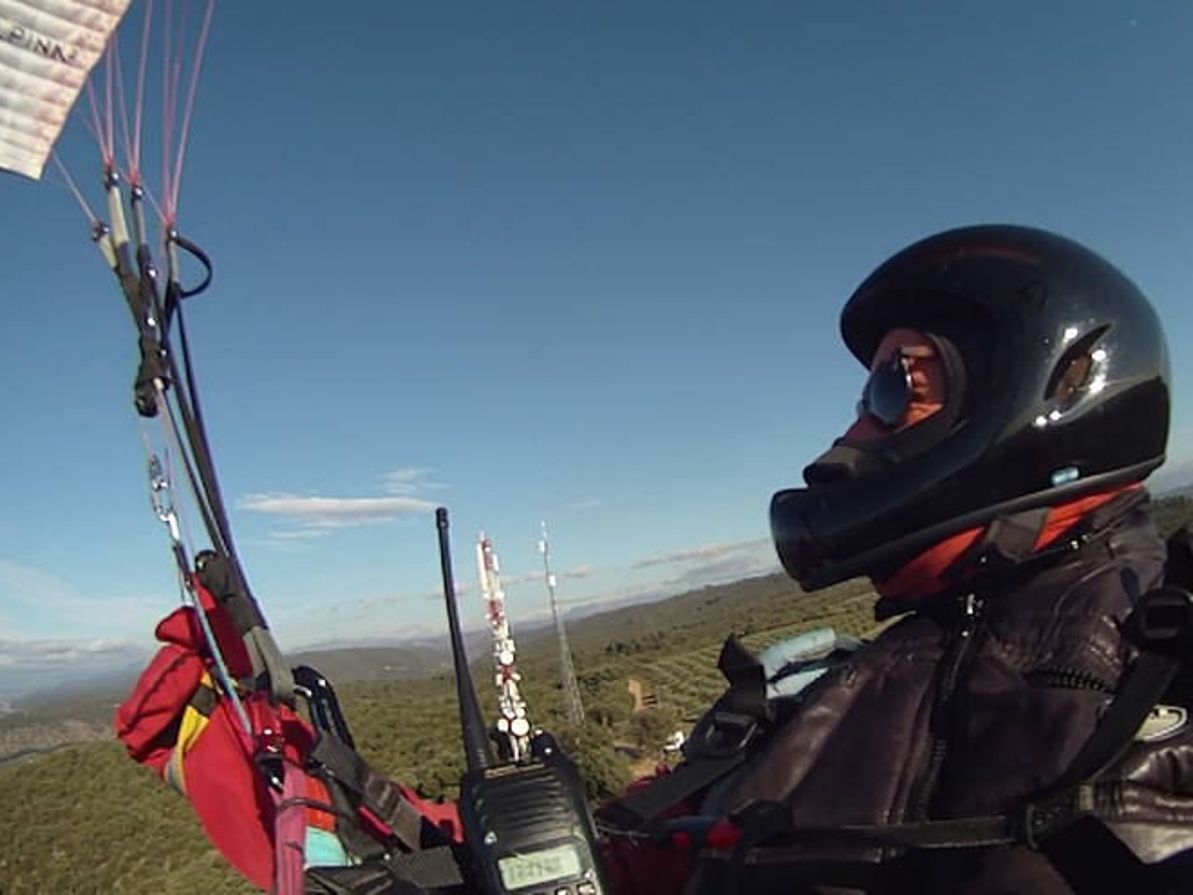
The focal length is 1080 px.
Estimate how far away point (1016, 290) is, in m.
0.822
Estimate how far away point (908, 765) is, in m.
0.709
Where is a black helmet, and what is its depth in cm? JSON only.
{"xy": [1002, 404], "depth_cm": 79.9}
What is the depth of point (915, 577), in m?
0.832
